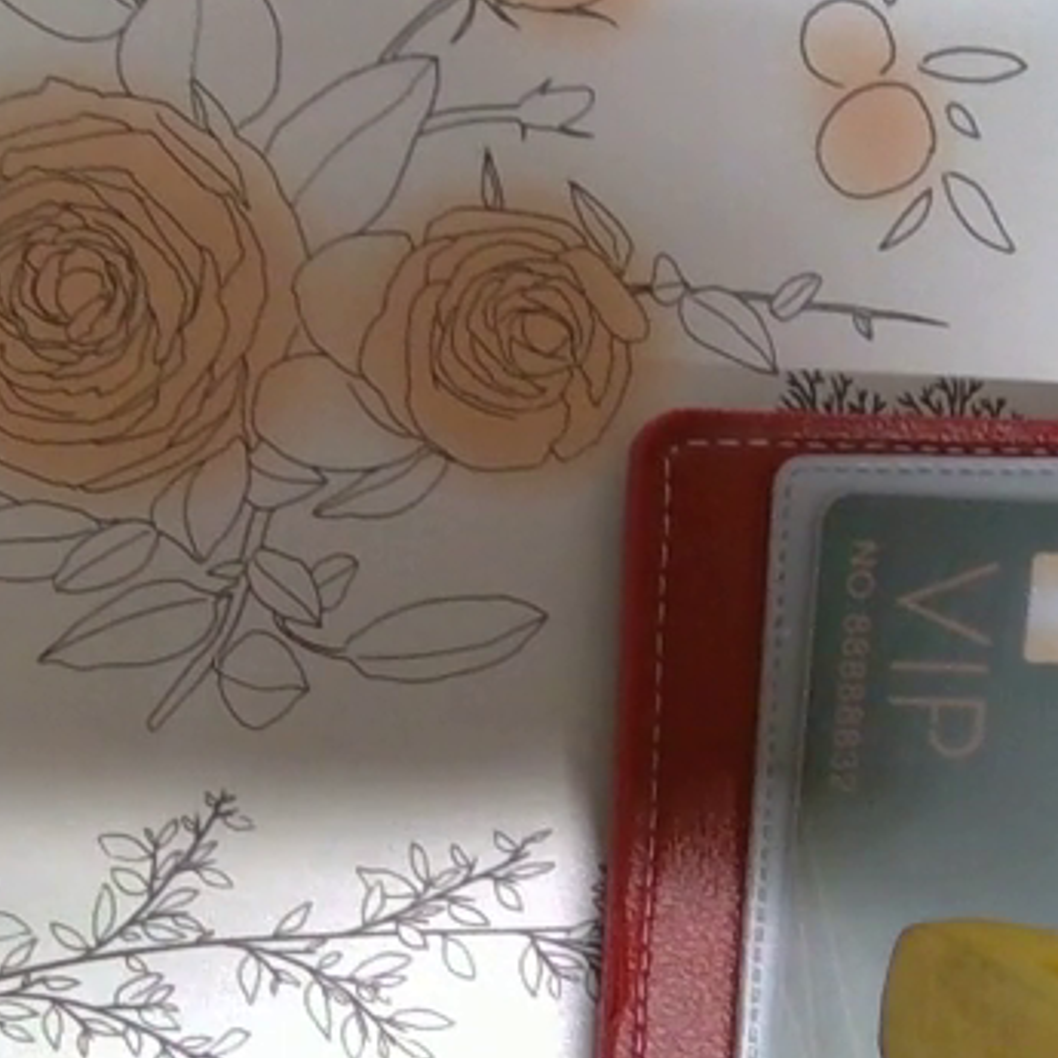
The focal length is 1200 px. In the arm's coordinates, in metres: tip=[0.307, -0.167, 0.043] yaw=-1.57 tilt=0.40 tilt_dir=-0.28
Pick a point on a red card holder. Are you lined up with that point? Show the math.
Red card holder: at (700, 467)
Going straight down, the gripper lands at: (347, 847)
Offset right in the picture ≈ 0.034 m
Offset up in the picture ≈ 0.039 m
Picture right, in the arm's axes = (cos(yaw), sin(yaw)) = (cos(-1.57), sin(-1.57)) = (0.001, -1.000)
Picture up, in the arm's axes = (-sin(yaw), cos(yaw)) = (1.000, 0.001)
Move = offset right × picture right + offset up × picture up = 0.034 × (0.001, -1.000) + 0.039 × (1.000, 0.001) = (0.039, -0.034) m
New position = tip + move = (0.307, -0.167) + (0.039, -0.034) = (0.346, -0.201) m
Length of the move = √(0.039² + (-0.034)²) = 0.052 m
Lined up (within 0.02 m)? 0.052 ≥ 0.02, so no
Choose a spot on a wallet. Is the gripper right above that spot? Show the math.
Wallet: at (958, 667)
Going straight down, the gripper lands at: (347, 847)
Offset right in the picture ≈ 0.060 m
Offset up in the picture ≈ 0.018 m
Picture right, in the arm's axes = (cos(yaw), sin(yaw)) = (cos(-1.57), sin(-1.57)) = (0.001, -1.000)
Picture up, in the arm's axes = (-sin(yaw), cos(yaw)) = (1.000, 0.001)
Move = offset right × picture right + offset up × picture up = 0.060 × (0.001, -1.000) + 0.018 × (1.000, 0.001) = (0.018, -0.060) m
New position = tip + move = (0.307, -0.167) + (0.018, -0.060) = (0.325, -0.227) m
Length of the move = √(0.018² + (-0.060)²) = 0.063 m
Lined up (within 0.02 m)? 0.063 ≥ 0.02, so no
